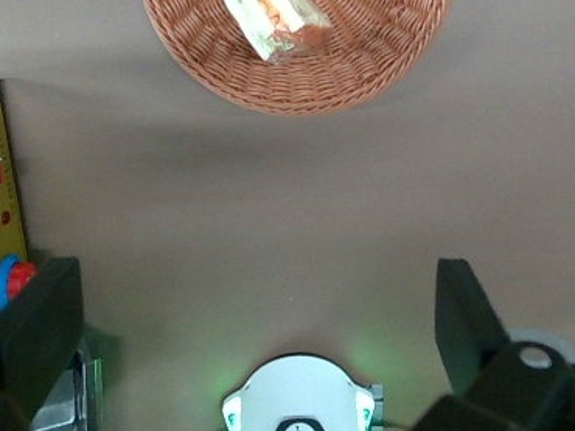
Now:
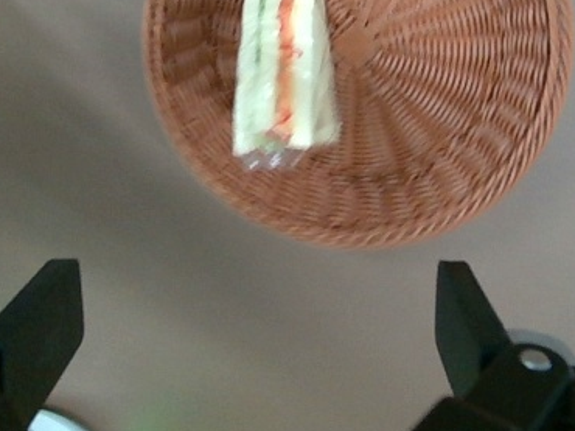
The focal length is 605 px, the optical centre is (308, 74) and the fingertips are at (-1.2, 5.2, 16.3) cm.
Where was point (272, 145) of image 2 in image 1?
[282, 38]
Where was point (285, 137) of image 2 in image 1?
[285, 28]
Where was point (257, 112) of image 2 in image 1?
[259, 27]
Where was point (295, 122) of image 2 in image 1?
[285, 15]
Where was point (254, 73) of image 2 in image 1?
[242, 9]
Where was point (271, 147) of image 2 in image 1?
[281, 40]
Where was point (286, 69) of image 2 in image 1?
out of view
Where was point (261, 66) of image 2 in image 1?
[244, 1]
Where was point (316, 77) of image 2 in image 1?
out of view
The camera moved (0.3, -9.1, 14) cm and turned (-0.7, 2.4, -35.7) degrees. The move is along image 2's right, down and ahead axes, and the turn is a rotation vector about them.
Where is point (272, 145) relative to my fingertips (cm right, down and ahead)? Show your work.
In image 1: (282, 38)
Lens distortion: small
Corrected for the turn = (282, 38) rotated by (0.7, -2.4, 35.7) degrees = (286, 15)
Shift in y = 15 − 145 = -130 px
Pixels from centre = 15 − 74 = -59 px
Depth = (focal length × move down − pixels from centre × move ahead) ÷ shift = (605 × (-9.1) − (-59) × 14) ÷ (-130) = (-5505.5 − (-826)) ÷ (-130) = -4679.5 ÷ (-130) = 36.0 cm
Right of the camera = (x − centre x) × depth ÷ focal length = (272 − 308) × 36.0 ÷ 605 = -2.1 cm
Down from the camera = (y − centre y) × depth ÷ focal length = (145 − 74) × 36.0 ÷ 605 = 4.2 cm
Offset = (right, down, depth) − fingertips = (-2.1, 4.2, 36.0) − (-1.2, 5.2, 16.3) = (-0.9, -1.0, 19.7) cm
Would closing now pinch that exact spot? no
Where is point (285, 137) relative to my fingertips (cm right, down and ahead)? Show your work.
In image 1: (285, 28)
Lens distortion: small
Corrected for the turn = (285, 28) rotated by (0.7, -2.4, 35.7) degrees = (295, 9)
Shift in y = 9 − 137 = -128 px
Pixels from centre = 9 − 74 = -65 px
Depth = (focal length × move down − pixels from centre × move ahead) ÷ shift = (605 × (-9.1) − (-65) × 14) ÷ (-128) = (-5505.5 − (-910)) ÷ (-128) = -4595.5 ÷ (-128) = 35.9 cm
Right of the camera = (x − centre x) × depth ÷ focal length = (285 − 308) × 35.9 ÷ 605 = -1.4 cm
Down from the camera = (y − centre y) × depth ÷ focal length = (137 − 74) × 35.9 ÷ 605 = 3.7 cm
Offset = (right, down, depth) − fingertips = (-1.4, 3.7, 35.9) − (-1.2, 5.2, 16.3) = (-0.2, -1.5, 19.6) cm
Would closing now pinch that exact spot? no
